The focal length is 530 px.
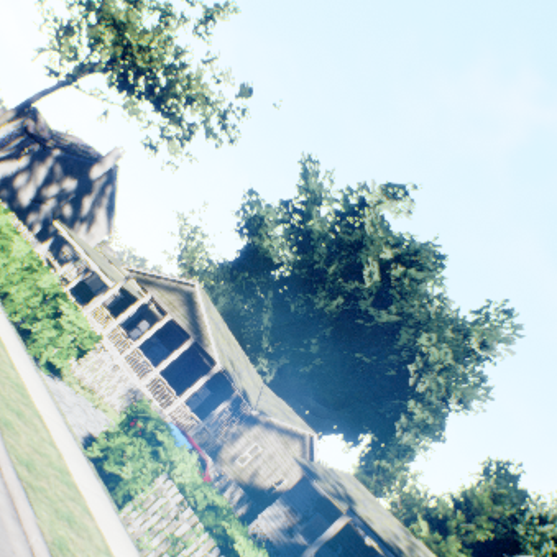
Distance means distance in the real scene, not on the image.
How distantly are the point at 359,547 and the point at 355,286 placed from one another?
4164 centimetres

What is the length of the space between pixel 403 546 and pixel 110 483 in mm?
19991

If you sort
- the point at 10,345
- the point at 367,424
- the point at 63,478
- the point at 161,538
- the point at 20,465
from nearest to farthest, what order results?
the point at 20,465 < the point at 63,478 < the point at 161,538 < the point at 10,345 < the point at 367,424

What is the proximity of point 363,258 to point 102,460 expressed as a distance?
50.2m

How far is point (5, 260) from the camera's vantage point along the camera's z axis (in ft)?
55.9

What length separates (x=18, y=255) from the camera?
56.0 feet

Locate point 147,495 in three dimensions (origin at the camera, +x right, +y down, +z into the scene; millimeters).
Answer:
(-2590, 4271, 9648)

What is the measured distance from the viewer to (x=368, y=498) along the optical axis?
96.0ft

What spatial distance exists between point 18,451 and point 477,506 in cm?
3833

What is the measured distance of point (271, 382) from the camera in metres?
72.2

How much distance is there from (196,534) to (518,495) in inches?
1760

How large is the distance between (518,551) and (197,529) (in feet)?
129

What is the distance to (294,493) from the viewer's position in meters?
26.8

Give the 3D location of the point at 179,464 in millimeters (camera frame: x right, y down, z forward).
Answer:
(-1956, 3684, 9835)

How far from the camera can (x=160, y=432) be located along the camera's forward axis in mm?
10449

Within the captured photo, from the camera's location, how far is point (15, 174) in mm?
45897

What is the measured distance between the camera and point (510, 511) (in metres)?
37.6

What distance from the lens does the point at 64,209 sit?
49.8m

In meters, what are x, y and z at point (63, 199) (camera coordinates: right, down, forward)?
(-19.89, -6.94, 48.71)

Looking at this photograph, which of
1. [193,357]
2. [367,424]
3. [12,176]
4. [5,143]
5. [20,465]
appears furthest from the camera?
[367,424]

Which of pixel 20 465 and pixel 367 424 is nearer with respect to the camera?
pixel 20 465

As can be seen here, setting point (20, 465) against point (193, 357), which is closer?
point (20, 465)

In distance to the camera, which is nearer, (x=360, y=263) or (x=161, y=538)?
(x=161, y=538)
